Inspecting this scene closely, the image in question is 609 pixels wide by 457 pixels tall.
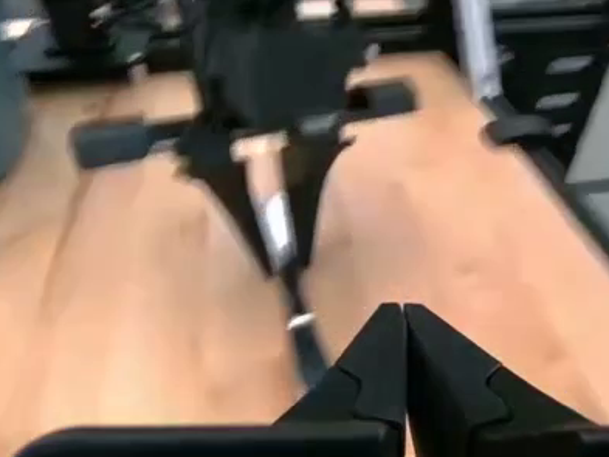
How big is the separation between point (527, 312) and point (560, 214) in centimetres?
9.7

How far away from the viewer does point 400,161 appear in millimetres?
385

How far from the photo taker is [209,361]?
257 mm

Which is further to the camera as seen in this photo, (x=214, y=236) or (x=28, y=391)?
(x=214, y=236)

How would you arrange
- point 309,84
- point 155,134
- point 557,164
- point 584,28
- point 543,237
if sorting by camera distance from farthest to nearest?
1. point 584,28
2. point 557,164
3. point 543,237
4. point 155,134
5. point 309,84

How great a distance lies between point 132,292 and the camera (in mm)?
295

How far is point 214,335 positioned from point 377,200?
148 millimetres

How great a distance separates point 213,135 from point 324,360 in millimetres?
124

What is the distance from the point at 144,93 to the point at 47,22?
0.356ft

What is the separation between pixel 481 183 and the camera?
36.0 centimetres

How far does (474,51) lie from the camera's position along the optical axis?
0.463 m

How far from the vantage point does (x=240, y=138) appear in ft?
0.834

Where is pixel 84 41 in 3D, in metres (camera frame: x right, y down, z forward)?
(-0.205, -0.176, 0.498)

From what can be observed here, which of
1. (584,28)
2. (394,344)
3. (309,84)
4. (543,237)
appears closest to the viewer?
(394,344)

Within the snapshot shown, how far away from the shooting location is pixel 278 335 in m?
0.267

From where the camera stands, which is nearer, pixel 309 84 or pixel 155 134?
pixel 309 84

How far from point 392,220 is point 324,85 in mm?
139

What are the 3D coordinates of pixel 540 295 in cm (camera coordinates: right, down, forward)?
(13.7, 3.9, 27.8)

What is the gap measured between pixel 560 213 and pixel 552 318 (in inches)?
3.85

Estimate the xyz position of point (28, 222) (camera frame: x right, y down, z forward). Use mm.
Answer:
(-179, -4, 347)

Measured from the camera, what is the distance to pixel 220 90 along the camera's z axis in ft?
0.803

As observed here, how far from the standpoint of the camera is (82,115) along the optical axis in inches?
17.91

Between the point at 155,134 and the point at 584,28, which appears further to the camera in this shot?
the point at 584,28
